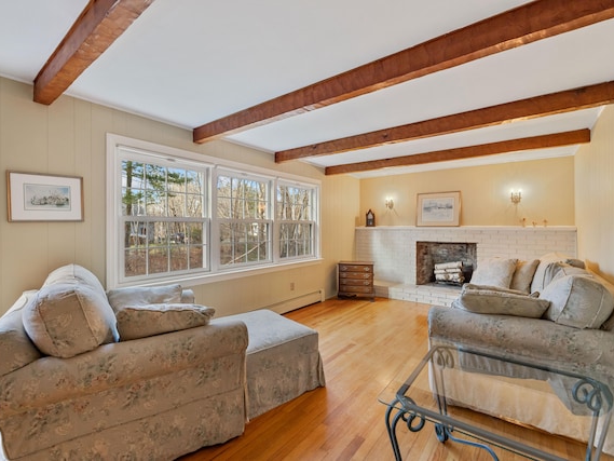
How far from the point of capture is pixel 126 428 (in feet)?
4.85

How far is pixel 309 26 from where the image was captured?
5.15ft

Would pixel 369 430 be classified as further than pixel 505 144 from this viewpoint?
No

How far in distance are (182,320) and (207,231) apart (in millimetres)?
1917

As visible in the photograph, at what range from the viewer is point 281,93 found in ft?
7.81

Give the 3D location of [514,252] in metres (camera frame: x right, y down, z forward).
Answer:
(3.13, 0.33, 4.38)

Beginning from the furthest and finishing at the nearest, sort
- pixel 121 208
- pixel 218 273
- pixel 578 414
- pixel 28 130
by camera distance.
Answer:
pixel 218 273, pixel 121 208, pixel 28 130, pixel 578 414

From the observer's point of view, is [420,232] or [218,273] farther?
[420,232]

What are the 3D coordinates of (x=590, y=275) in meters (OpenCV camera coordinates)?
(2.13, 0.34, 2.15)

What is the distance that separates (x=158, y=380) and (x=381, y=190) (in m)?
5.08

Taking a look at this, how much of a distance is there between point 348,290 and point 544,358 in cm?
354

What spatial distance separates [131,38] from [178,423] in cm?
214

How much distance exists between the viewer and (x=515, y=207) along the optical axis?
4510 mm

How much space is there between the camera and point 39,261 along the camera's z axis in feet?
7.42

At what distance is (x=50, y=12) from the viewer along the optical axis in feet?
4.95

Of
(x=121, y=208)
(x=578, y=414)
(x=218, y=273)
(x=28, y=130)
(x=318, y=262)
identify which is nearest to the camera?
(x=578, y=414)

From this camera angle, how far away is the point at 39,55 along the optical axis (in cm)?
191

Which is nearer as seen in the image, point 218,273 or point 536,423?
point 536,423

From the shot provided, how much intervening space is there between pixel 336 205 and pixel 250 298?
243 cm

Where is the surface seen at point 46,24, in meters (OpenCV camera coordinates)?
(-1.36, -1.08, 1.60)

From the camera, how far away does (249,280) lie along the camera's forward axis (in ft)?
12.6

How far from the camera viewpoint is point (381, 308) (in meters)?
4.57

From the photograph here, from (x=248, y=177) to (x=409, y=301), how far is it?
328cm
